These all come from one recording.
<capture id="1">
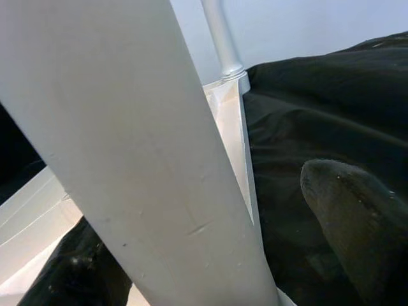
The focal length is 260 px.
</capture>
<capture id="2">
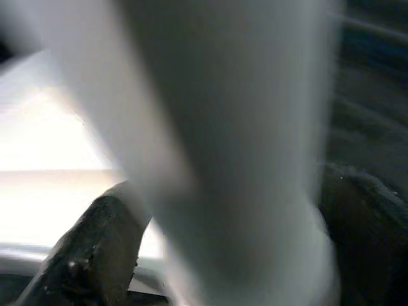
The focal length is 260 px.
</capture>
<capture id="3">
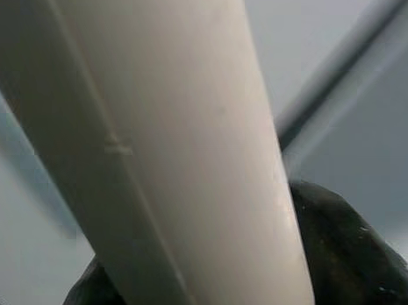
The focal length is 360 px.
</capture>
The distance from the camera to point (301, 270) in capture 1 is 5 inches.
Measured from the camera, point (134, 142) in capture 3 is 2 inches away.
